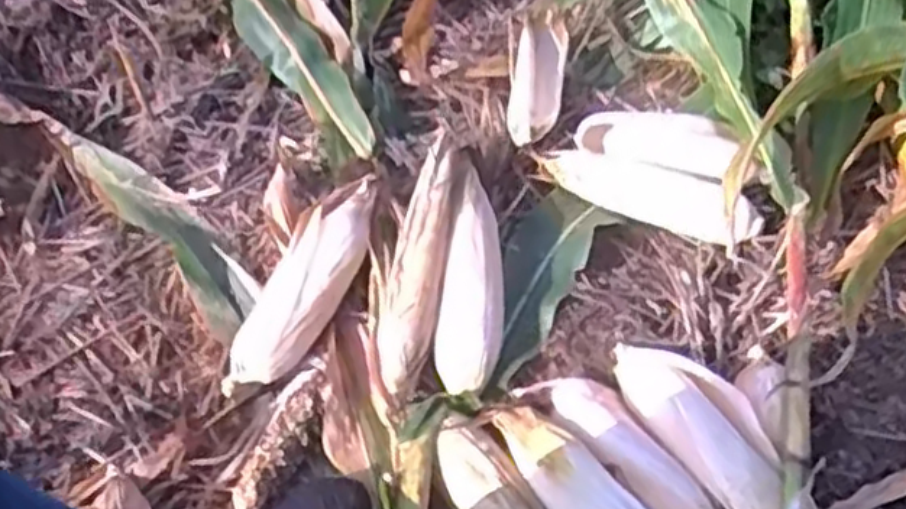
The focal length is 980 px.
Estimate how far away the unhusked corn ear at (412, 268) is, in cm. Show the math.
Endpoints: (442, 130), (398, 406)
Actual size ~ 27.0 cm
Apparent size = sqrt((442 - 398)**2 + (406 - 130)**2) = 279 px
Depth = focal length * actual size / apparent size = 980 * 27.0 / 279 = 94.8 cm
